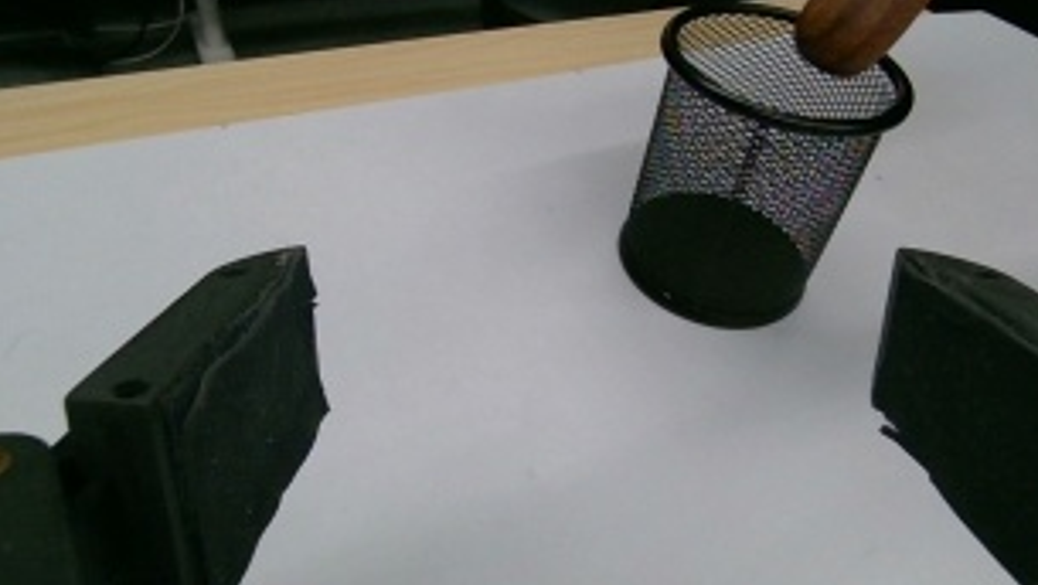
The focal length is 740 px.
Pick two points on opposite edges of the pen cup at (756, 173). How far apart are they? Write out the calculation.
Actual size ≈ 7.6 cm
Edge pixels: (653, 123), (840, 214)
Size in pixels = √((840 - 653)² + (214 - 123)²) = 208 px
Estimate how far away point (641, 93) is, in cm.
42.9
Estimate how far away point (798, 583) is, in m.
0.226
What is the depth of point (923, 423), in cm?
9.5
